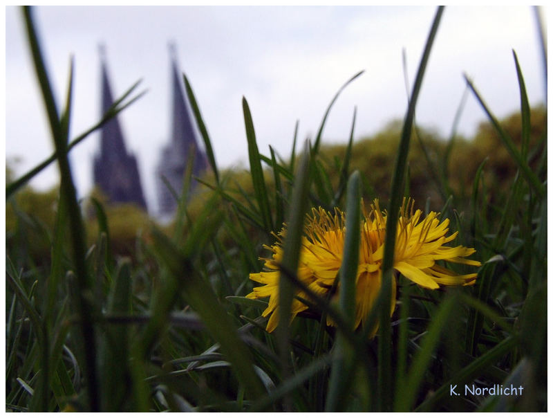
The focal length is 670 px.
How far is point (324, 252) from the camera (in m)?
0.133
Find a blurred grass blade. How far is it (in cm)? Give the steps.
Location: (393, 225)
Opposite edges: (379, 407), (440, 6)
Span in pixels = √((440 − 379)² + (407 − 6)²) = 406 px
Physical span ≈ 6.3 cm
Distance = focal length × physical span ÷ span in pixels = 670 × 6.3 ÷ 406 = 10.4 cm
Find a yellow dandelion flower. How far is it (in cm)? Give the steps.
Location: (368, 277)
Opposite edges: (250, 277), (474, 250)
Span in pixels = √((474 − 250)² + (277 − 250)²) = 226 px
Physical span ≈ 4.3 cm
Distance = focal length × physical span ÷ span in pixels = 670 × 4.3 ÷ 226 = 12.7 cm
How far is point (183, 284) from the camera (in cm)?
9.1
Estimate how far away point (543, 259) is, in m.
0.135
